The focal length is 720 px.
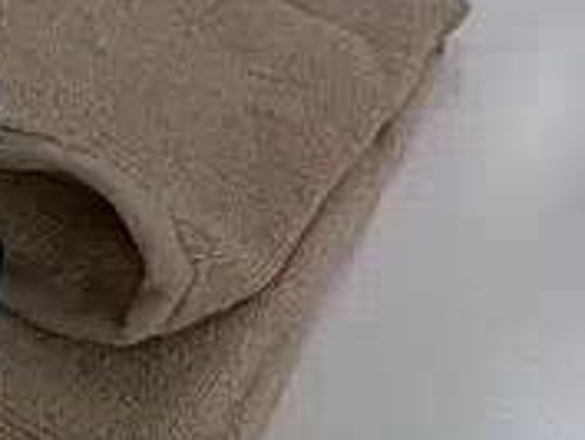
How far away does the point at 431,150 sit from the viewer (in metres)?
0.32

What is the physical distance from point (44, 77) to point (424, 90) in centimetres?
18.7

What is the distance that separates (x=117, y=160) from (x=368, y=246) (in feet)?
0.32

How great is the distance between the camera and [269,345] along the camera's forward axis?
0.21 metres

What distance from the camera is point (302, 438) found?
206 millimetres

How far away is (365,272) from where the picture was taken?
0.843 feet

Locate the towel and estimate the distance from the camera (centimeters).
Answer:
[229, 38], 29.0 centimeters

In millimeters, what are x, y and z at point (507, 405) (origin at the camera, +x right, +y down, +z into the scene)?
(70, 61, 244)

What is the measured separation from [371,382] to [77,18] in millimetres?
171

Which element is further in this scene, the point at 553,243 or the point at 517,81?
the point at 517,81

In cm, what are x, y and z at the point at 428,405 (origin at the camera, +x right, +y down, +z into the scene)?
(4.2, 5.8, 23.1)

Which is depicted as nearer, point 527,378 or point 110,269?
point 110,269

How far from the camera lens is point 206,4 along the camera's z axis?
29.9cm

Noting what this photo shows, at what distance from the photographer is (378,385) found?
22.8cm

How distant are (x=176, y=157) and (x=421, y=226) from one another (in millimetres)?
103

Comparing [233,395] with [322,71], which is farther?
[322,71]

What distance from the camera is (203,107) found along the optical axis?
0.848 ft

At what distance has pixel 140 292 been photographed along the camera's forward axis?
0.19 metres
